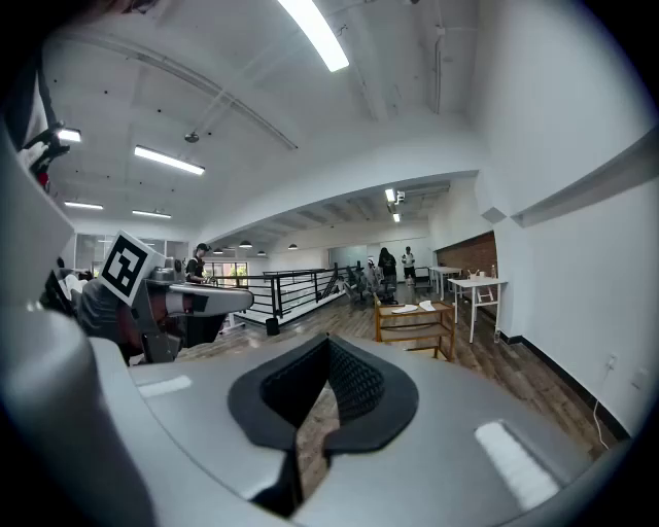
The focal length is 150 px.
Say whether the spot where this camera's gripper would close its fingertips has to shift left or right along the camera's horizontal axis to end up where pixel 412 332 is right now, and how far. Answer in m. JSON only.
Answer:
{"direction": "right", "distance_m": 0.769}

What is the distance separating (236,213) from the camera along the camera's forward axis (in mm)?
3495

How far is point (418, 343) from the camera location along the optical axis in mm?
1757

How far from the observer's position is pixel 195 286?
0.162m

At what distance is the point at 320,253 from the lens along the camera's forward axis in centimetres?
560.1

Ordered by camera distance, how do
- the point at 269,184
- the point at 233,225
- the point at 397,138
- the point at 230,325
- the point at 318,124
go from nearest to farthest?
the point at 397,138
the point at 318,124
the point at 230,325
the point at 269,184
the point at 233,225

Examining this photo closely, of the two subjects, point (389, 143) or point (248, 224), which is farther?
point (248, 224)

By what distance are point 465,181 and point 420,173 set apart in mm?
1475

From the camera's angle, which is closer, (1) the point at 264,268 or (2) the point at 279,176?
(2) the point at 279,176

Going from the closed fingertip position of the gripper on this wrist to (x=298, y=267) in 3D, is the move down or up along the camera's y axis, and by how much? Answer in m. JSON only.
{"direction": "down", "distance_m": 0.308}

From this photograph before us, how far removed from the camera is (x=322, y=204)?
251.1cm

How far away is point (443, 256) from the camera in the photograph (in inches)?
195.74

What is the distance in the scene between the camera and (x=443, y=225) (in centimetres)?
411.9

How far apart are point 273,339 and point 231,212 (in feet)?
10.815

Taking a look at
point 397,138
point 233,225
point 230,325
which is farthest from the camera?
point 233,225

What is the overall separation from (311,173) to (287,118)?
3.382 ft

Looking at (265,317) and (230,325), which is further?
(265,317)

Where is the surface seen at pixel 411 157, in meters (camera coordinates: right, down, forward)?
(1.102, -1.325, 1.725)

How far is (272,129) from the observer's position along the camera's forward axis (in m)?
2.113

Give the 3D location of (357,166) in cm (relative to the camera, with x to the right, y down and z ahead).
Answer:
(42.8, -134.5, 208.7)

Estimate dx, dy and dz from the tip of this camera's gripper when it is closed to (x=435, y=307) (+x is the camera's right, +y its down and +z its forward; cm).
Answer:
(95.8, 39.7, 109.2)

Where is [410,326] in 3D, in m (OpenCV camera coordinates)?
(0.825, 0.708, 1.392)

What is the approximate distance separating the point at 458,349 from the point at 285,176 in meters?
3.832

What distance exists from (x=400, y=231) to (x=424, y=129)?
175.80 inches

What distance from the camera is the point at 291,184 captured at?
2.663 meters

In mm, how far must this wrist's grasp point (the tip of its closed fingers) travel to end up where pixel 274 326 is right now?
2746

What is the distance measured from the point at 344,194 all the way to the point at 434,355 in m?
2.347
